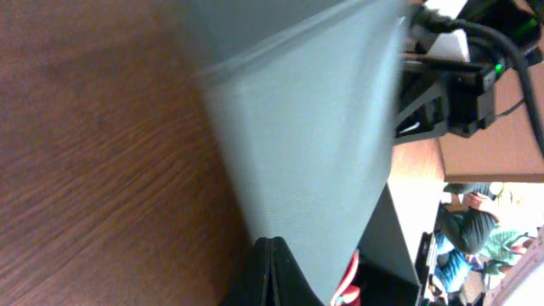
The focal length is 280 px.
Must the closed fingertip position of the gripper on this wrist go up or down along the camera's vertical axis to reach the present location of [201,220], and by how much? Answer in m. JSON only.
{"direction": "down", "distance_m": 0.020}

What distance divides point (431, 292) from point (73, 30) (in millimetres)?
704

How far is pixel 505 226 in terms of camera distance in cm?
215.6

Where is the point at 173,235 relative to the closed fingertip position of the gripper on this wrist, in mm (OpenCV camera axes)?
(-72, 27, 107)

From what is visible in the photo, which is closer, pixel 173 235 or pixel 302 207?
pixel 173 235

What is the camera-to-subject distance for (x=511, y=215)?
6.887ft

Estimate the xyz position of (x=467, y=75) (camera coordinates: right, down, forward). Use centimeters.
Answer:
(16.8, -6.8, 23.7)

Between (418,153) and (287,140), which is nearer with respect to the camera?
(287,140)

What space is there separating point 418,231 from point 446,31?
0.52 metres

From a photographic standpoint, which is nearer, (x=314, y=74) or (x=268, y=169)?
(x=268, y=169)

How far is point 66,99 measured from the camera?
0.16 m

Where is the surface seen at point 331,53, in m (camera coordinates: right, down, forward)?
(0.057, -0.100, 0.273)

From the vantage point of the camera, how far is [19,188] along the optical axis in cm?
14.3

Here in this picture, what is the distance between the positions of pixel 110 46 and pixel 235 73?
10.0 cm

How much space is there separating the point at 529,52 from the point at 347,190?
0.24 metres

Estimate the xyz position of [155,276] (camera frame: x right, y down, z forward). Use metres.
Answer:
(-0.081, 0.086, 0.190)

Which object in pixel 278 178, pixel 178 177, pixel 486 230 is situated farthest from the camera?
pixel 486 230

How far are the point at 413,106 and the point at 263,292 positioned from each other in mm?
244

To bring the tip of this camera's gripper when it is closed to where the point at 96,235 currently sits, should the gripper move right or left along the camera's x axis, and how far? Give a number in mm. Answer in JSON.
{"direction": "left", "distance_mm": 107}

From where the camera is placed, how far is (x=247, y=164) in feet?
0.79

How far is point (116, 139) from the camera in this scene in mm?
180

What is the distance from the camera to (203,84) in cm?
23.1

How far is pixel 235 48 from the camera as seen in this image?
252 mm

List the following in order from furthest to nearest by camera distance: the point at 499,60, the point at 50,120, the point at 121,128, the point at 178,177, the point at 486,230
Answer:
the point at 486,230, the point at 499,60, the point at 178,177, the point at 121,128, the point at 50,120

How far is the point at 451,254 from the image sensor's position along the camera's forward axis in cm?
223.1

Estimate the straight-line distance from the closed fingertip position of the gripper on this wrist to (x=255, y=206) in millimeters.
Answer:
144

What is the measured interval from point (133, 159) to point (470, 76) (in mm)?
278
